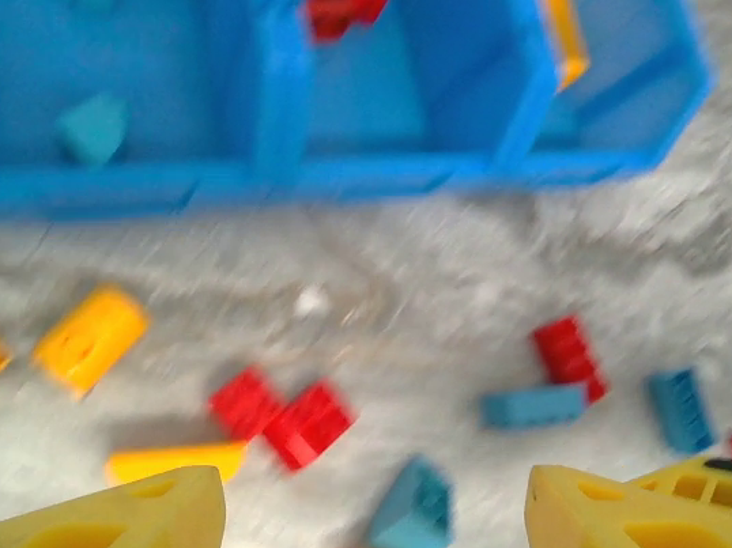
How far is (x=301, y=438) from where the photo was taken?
0.292 metres

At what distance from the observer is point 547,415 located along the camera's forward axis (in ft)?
1.127

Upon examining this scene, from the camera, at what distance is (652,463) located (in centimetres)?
40.8

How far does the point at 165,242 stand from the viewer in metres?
0.308

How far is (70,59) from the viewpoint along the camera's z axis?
1.017ft

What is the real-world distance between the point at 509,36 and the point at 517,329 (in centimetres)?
19.7

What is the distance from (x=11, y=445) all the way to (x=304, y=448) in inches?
5.67

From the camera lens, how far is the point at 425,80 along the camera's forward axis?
0.392 m

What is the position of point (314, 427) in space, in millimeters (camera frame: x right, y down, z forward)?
(-29, 87, 297)

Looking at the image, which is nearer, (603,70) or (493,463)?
(493,463)

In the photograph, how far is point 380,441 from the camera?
328 millimetres

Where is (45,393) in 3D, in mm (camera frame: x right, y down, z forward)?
(-162, 61, 266)

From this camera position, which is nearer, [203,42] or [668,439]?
[203,42]

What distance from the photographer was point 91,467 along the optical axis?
265 mm

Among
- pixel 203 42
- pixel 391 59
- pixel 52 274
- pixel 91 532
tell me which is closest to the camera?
pixel 91 532

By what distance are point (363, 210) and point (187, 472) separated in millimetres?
292

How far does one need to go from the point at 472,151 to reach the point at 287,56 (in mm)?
155

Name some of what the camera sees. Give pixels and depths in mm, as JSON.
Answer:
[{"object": "blue brick", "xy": [412, 509], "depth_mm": 287}]
